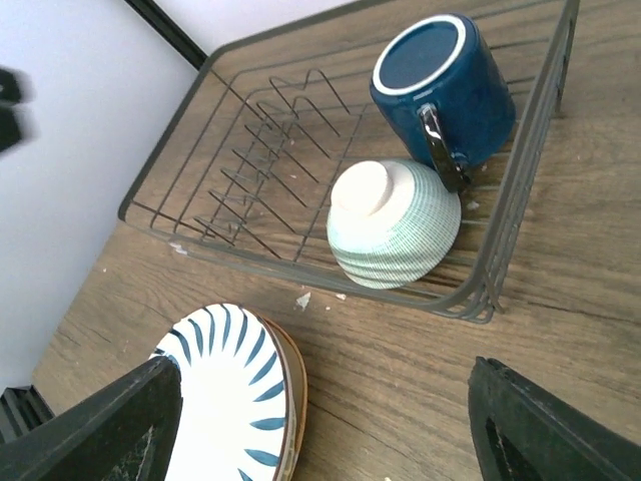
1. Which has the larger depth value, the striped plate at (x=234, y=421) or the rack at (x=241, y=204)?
rack
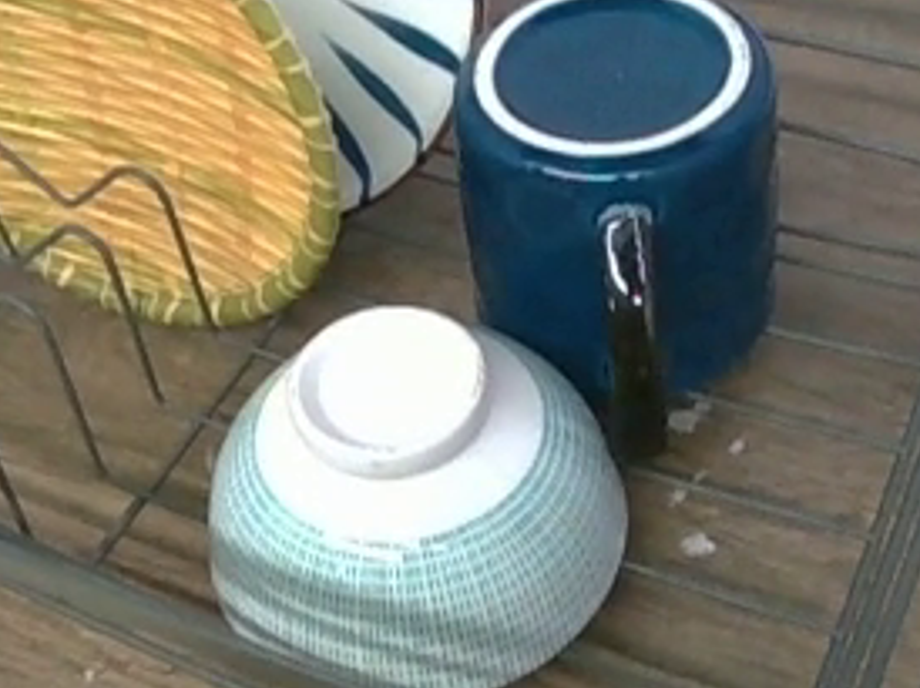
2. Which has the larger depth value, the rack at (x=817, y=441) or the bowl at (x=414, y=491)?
rack
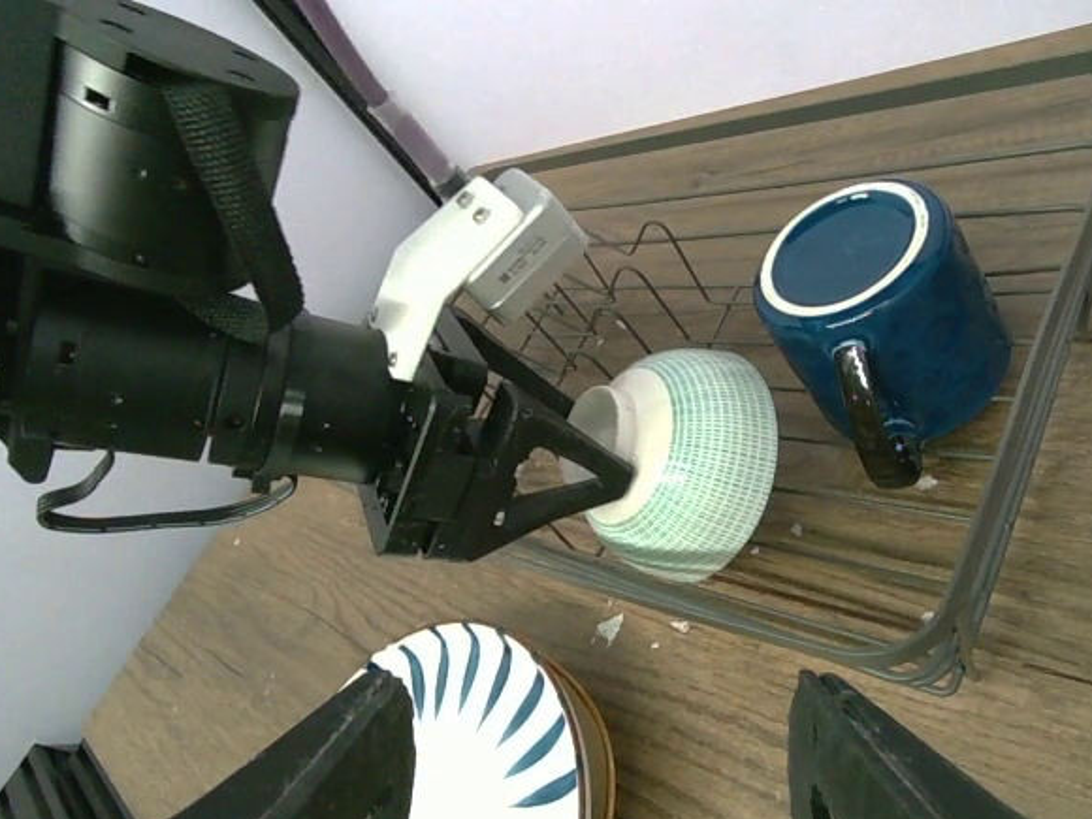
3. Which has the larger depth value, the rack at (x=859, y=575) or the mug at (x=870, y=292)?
rack
